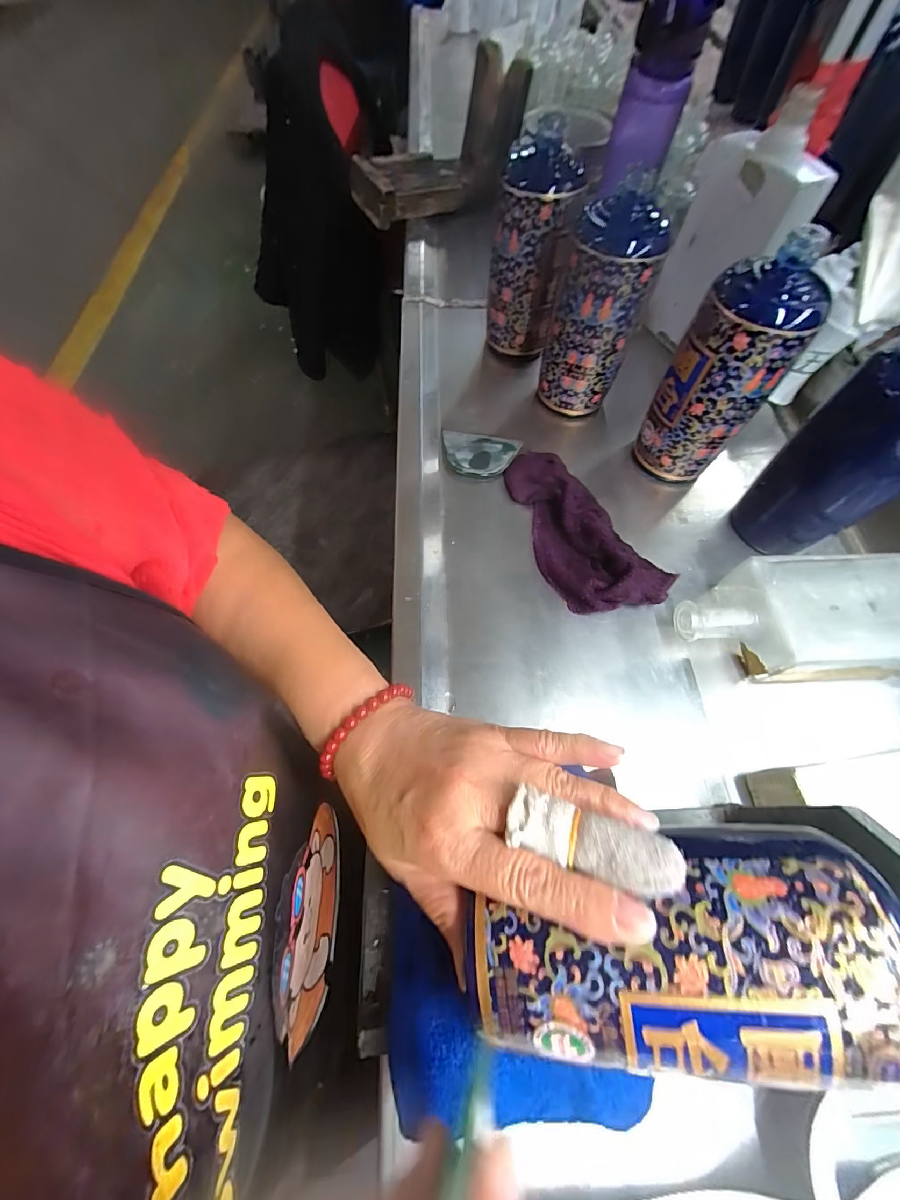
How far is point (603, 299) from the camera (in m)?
0.37
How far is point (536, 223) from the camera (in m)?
0.41
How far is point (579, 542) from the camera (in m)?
0.37
